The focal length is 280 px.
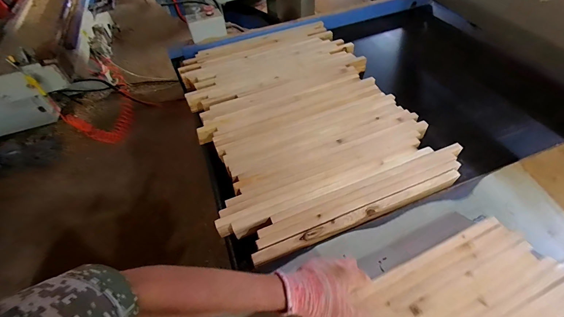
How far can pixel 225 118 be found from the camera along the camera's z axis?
2.433ft

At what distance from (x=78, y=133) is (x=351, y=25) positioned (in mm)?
1880

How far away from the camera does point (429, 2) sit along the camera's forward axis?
1.183 meters

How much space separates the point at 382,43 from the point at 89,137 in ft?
6.193

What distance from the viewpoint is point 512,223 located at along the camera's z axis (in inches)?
22.33

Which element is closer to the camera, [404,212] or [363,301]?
[363,301]

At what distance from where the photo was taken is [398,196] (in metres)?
0.583

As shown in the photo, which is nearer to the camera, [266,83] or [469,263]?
[469,263]

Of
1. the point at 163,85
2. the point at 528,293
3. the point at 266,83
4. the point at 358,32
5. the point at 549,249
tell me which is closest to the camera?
the point at 528,293

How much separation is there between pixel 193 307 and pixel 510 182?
690 millimetres

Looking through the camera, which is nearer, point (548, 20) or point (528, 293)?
point (528, 293)

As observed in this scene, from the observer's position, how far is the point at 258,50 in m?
0.980

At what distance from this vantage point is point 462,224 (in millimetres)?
552

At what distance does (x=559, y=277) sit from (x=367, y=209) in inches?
12.41

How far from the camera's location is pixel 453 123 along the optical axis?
741 mm

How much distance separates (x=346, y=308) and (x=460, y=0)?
4.487 ft

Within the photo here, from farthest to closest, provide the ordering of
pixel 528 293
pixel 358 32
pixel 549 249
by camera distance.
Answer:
pixel 358 32 > pixel 549 249 > pixel 528 293

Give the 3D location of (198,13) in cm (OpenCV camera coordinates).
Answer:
(-28.8, -50.2, 95.4)

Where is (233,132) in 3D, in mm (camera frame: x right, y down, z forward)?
(-126, -67, 713)

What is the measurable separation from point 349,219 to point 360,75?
50.0cm

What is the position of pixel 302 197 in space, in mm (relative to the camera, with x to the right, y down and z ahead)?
(44, 84, 595)

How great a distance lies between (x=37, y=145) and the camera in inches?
74.67

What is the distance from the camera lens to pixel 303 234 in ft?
1.771
